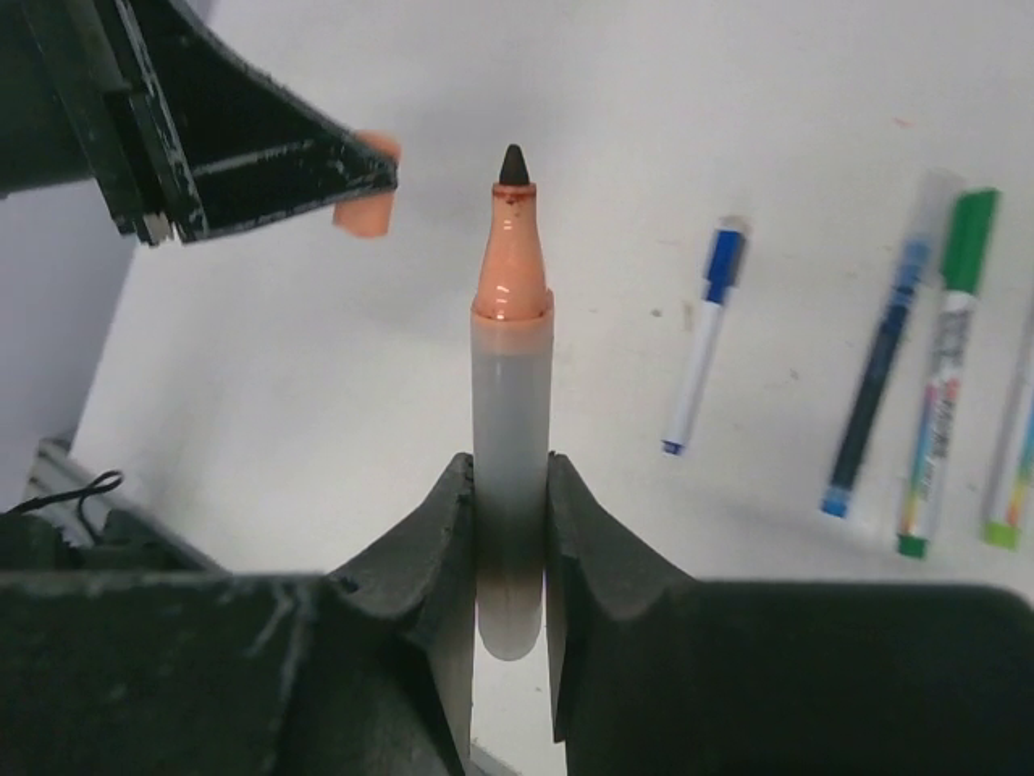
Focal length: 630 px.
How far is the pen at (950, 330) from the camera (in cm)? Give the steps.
Real size ≈ 13.8 cm
Opposite edges: (909, 554), (977, 190)
Apparent size = √((977 - 909)² + (554 - 190)²) = 370 px
Distance from the camera = focal length · real size / apparent size = 630 · 13.8 / 370 = 23.5 cm
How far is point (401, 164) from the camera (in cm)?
44.0
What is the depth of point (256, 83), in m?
0.21
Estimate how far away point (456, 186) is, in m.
0.40
